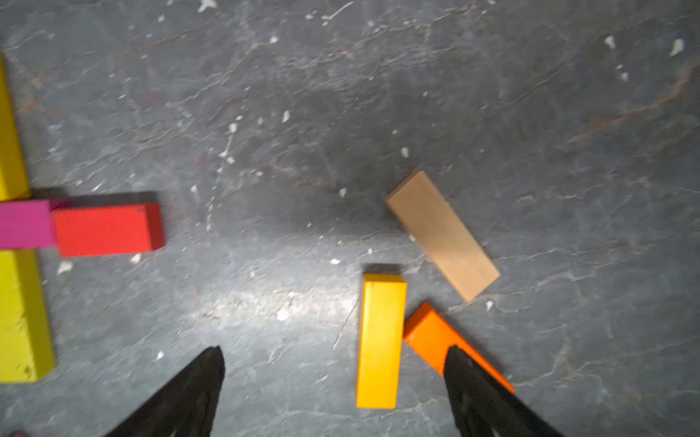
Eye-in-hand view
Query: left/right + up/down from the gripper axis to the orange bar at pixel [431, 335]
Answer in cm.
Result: You'd move 6.4 cm right and 6.2 cm down.
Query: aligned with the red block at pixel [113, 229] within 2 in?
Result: Nope.
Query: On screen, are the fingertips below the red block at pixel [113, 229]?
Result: Yep.
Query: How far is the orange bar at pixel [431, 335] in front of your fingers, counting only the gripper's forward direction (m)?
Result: It's 0.061 m.
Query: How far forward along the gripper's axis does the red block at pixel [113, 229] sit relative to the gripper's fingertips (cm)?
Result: Something like 7.5 cm.
